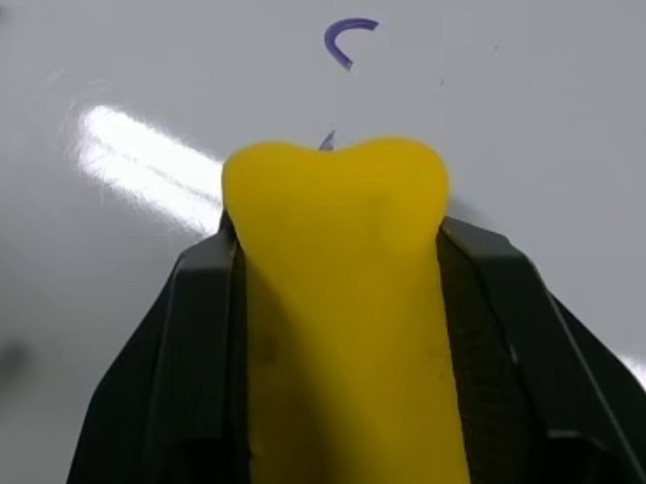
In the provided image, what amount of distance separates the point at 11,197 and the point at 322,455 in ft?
0.279

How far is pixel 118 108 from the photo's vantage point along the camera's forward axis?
13.5 centimetres

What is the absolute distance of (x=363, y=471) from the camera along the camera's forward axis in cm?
8.7

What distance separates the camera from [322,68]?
0.132 meters

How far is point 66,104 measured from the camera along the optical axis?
13.7cm

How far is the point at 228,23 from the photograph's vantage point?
0.137 meters

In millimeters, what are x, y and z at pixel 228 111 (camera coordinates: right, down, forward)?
(-18, -26, 131)

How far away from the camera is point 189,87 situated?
134mm

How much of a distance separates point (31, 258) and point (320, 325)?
0.067 meters

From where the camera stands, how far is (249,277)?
0.307ft

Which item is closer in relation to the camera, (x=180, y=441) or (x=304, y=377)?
(x=180, y=441)

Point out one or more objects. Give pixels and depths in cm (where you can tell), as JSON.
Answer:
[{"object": "small hook-shaped drawing", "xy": [332, 38], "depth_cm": 13.3}, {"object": "tiny stroke", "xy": [325, 140]}, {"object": "eraser", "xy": [342, 294], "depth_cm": 9.3}]

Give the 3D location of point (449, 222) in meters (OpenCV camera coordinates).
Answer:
(0.019, -0.003, 0.103)

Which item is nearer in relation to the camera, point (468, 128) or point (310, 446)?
point (310, 446)

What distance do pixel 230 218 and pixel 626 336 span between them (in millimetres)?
65

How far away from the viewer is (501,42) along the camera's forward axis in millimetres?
128

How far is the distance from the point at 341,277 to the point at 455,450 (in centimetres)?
2.6

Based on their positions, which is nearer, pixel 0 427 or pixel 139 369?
pixel 139 369
